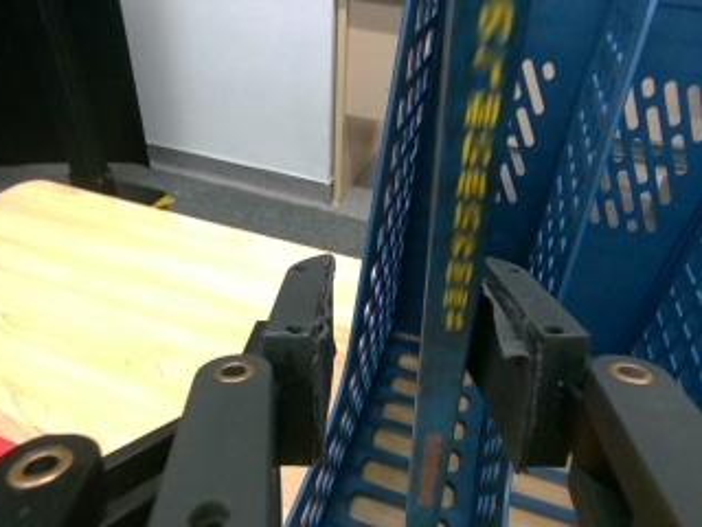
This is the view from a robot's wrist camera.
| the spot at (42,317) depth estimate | 39.0cm |
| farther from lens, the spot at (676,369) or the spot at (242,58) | The spot at (242,58) |
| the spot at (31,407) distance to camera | 32.5cm |
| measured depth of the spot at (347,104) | 148.7cm |
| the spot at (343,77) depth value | 142.5cm |
